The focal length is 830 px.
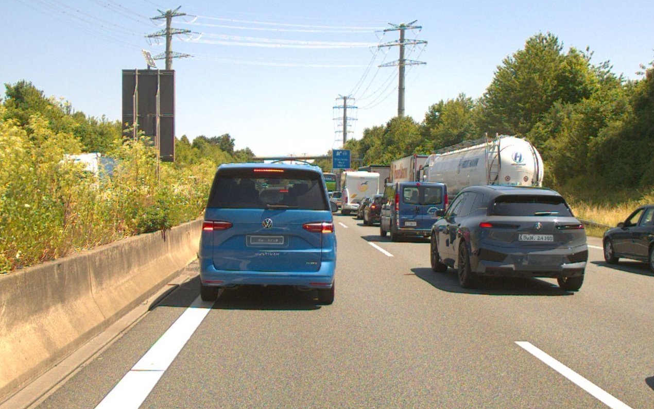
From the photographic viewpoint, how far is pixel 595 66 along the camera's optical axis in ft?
253

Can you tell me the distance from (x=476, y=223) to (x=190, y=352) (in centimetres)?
696

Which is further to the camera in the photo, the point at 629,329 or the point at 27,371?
the point at 629,329

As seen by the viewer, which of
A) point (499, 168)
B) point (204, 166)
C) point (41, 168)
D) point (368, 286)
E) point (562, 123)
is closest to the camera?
point (41, 168)

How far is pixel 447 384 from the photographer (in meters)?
6.80

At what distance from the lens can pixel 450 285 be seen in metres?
14.3

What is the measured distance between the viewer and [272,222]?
10.8m

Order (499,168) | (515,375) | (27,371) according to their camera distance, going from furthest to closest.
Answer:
(499,168), (515,375), (27,371)

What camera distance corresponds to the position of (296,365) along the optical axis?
7430mm

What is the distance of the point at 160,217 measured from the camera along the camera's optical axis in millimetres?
14047

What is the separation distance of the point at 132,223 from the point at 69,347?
537cm

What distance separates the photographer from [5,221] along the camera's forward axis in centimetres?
702

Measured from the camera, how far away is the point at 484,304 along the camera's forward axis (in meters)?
11.8

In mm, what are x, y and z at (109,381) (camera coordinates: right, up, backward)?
(-1745, -1355, -6657)

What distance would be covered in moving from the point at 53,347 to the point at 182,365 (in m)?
1.23

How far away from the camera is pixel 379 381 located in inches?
269

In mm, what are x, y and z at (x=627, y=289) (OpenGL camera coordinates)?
(5054, -1364, -14155)

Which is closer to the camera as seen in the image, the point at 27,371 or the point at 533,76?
the point at 27,371

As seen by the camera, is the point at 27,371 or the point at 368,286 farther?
the point at 368,286

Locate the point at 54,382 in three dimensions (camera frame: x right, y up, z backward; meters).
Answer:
(-2.27, -1.42, -6.88)

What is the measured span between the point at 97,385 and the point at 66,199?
137 inches

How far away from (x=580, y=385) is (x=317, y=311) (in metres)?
4.51

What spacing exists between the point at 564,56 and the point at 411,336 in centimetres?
7015
